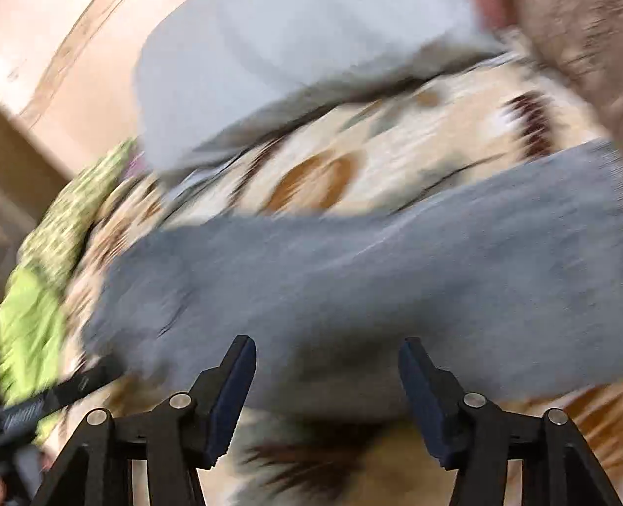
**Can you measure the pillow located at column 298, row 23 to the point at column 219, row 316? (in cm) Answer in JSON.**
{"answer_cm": 39.3}

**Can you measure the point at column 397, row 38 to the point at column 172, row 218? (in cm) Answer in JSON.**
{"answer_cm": 46.7}

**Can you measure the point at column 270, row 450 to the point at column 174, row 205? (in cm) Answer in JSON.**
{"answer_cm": 47.4}

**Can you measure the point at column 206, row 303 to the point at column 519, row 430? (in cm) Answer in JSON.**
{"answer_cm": 27.4}

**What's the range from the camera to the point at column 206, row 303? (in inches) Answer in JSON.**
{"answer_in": 11.1}

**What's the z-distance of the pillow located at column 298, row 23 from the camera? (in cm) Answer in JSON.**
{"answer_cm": 33.8}

